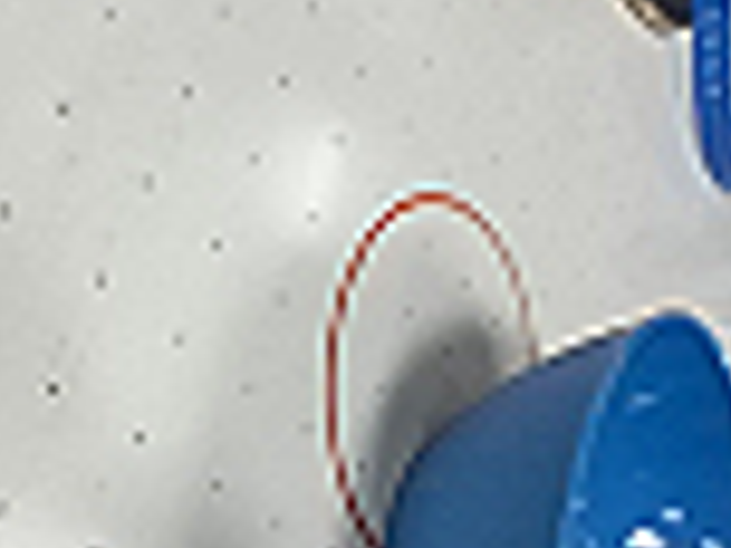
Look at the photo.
The camera's distance to the red circle marking at (x=428, y=370) comes out to 27.5 centimetres.
From the camera's viewpoint, the farther of the spot at (x=687, y=120) and the spot at (x=639, y=514) is the spot at (x=687, y=120).
The spot at (x=514, y=427) has a depth from the camera of 22.1 centimetres.
A string stretched from the red circle marking at (x=428, y=370) to the spot at (x=687, y=120) would measure 29.9 centimetres.
The spot at (x=341, y=139) appears at a camera distance of 24.8 centimetres.
Measured from the camera, the spot at (x=100, y=91) is 18.2 centimetres away.
The vector from the spot at (x=149, y=206) to the spot at (x=639, y=514) has a length of 20.6 centimetres.
